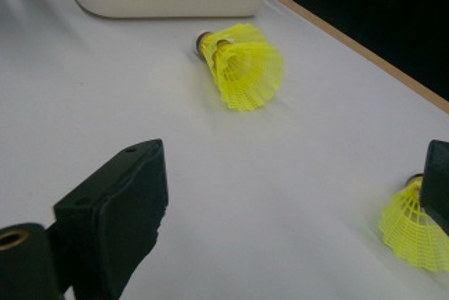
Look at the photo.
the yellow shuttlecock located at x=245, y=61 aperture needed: 6.1 cm
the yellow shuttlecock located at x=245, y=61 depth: 29.4 cm
